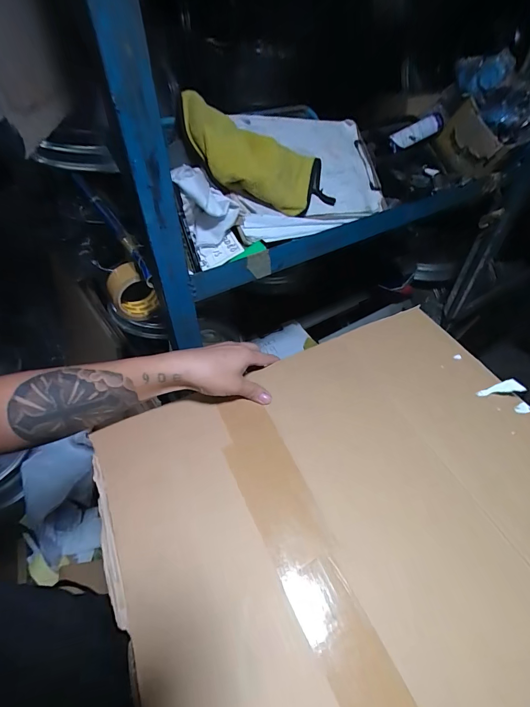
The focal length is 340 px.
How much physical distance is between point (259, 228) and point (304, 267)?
33.90 inches

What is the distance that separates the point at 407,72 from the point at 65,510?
2.109 m

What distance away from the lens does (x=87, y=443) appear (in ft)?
5.008

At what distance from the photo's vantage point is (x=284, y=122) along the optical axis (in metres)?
0.677

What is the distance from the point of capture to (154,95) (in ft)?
1.496

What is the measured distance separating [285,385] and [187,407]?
14.0 centimetres

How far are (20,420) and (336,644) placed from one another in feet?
1.261

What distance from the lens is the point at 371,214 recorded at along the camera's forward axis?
0.664 meters

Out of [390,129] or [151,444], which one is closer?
[151,444]

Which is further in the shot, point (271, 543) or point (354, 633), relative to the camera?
point (271, 543)

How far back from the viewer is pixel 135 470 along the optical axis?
1.393 feet

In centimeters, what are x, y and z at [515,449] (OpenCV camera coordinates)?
(31.1, 11.9, 42.3)

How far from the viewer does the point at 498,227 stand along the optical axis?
1.065 m

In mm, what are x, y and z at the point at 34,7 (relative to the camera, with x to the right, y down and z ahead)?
(-249, -374, 368)

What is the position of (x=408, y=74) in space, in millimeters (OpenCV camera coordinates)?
(508, -988, 1204)

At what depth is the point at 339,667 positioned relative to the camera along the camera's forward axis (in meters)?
0.301

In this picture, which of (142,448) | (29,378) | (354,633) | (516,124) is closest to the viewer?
(354,633)

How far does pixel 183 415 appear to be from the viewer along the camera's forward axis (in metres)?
0.459

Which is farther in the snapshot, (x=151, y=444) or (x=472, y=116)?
(x=472, y=116)

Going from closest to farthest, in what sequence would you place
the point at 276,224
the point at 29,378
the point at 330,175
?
1. the point at 29,378
2. the point at 276,224
3. the point at 330,175

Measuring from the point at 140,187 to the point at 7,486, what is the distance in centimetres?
167.2

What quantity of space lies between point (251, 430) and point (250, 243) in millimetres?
318

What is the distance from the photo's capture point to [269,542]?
381 mm
